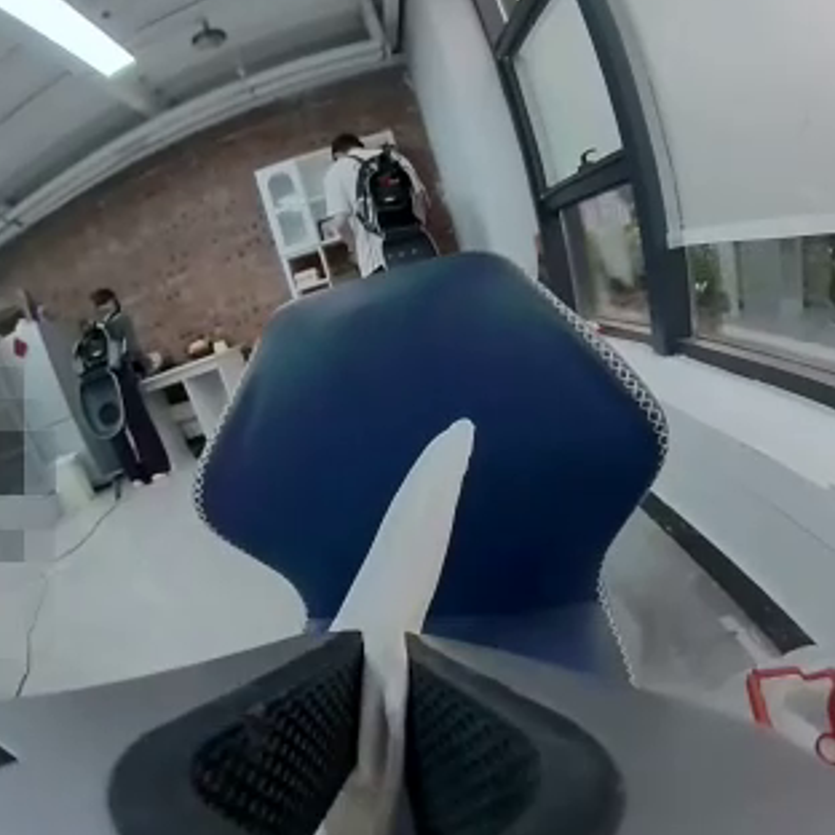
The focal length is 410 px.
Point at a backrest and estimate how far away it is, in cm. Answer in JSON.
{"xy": [365, 367], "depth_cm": 40.1}
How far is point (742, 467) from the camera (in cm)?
68.0
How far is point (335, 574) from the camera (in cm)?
45.7
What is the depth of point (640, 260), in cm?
147.8
